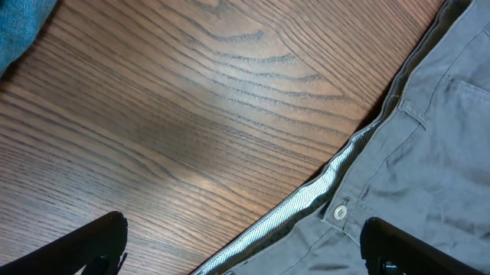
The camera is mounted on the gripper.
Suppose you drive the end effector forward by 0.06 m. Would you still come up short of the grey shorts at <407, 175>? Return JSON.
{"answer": true}

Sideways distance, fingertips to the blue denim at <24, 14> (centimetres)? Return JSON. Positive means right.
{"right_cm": -11.6}

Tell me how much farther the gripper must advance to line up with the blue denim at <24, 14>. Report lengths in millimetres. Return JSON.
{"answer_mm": 75}

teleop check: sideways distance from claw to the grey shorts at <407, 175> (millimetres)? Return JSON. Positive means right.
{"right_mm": 178}

